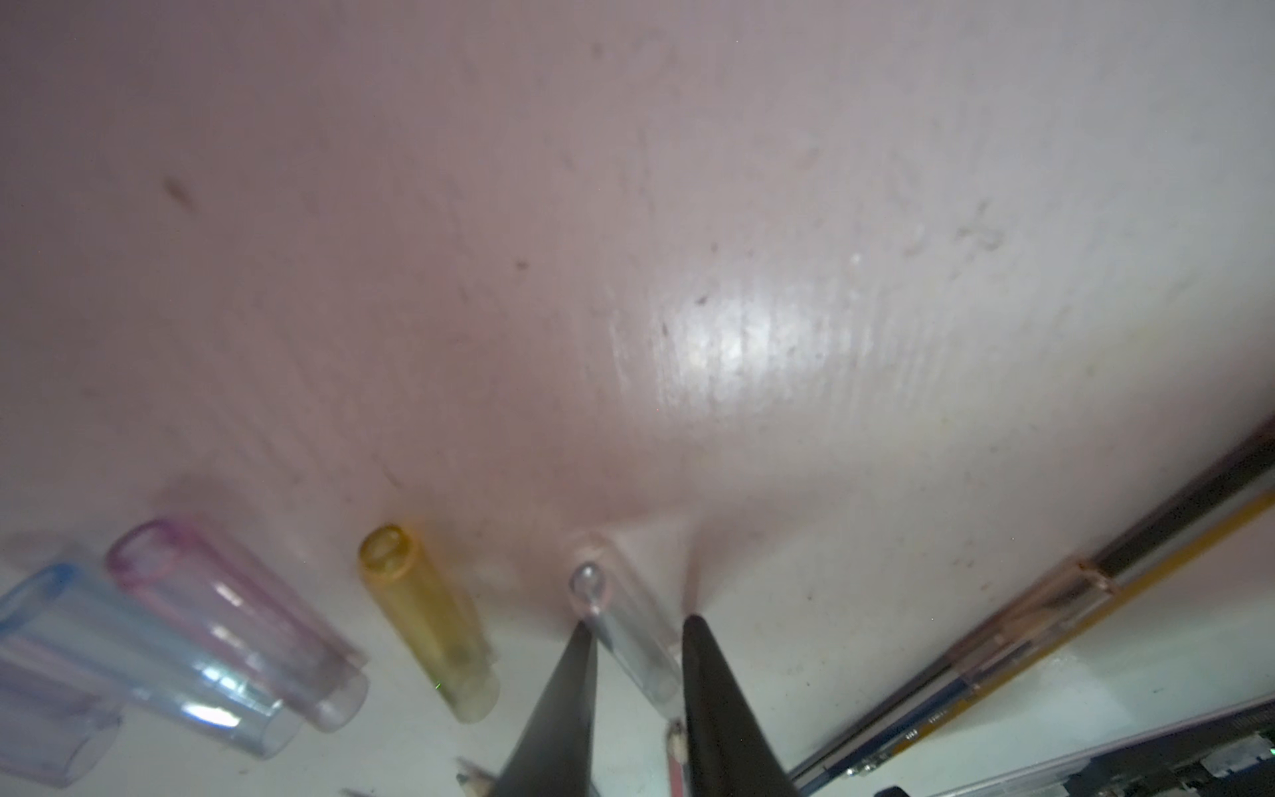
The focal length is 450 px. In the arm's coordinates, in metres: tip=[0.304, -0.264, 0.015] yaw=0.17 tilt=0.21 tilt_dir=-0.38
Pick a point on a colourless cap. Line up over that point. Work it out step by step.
Colourless cap: at (634, 652)
Spot straight below the gripper: (637, 628)
Error right in the picture ≈ -0.001 m
Error up in the picture ≈ -0.008 m
Picture right, in the arm's axes = (cos(yaw), sin(yaw)) = (cos(0.17), sin(0.17)) = (0.986, 0.169)
Picture up, in the arm's axes = (-sin(yaw), cos(yaw)) = (-0.169, 0.986)
Move = error right · picture right + error up · picture up = -0.001 · (0.986, 0.169) + (-0.008) · (-0.169, 0.986) = (0.000, -0.008) m
Goal = tip + move = (0.304, -0.264) + (0.000, -0.008) = (0.304, -0.272) m
Distance to move = √(0.000² + (-0.008)²) = 0.008 m
Lined up before moving (within 0.02 m)? 0.008 < 0.02, so yes
